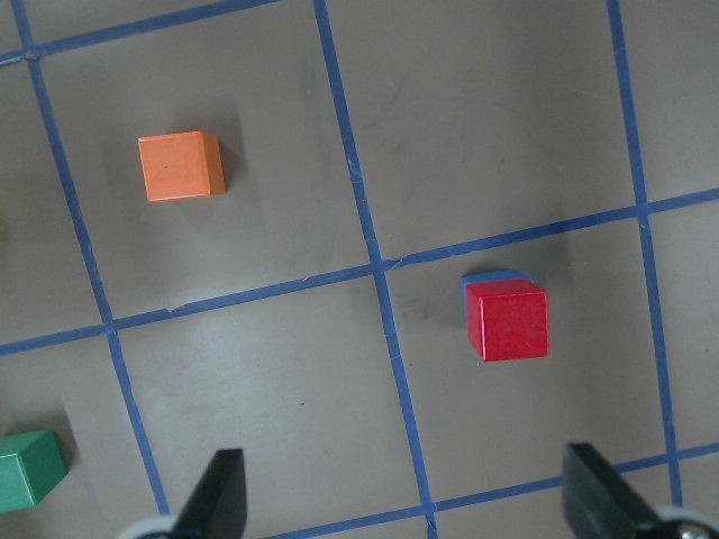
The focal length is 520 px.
In which direction and by how much should the end effector translate sideways to align with the red block at pixel 508,313?

92 millimetres right

In which direction and by how much should the end effector translate sideways to align with the green block at pixel 30,460?

298 millimetres left

How far does the arm still need to advance before the fingertips are even with the green block at pixel 30,460?

roughly 273 millimetres

How deep is the red block at pixel 508,313 relative to the fingertips, in the gripper's pointing direction?

roughly 215 millimetres

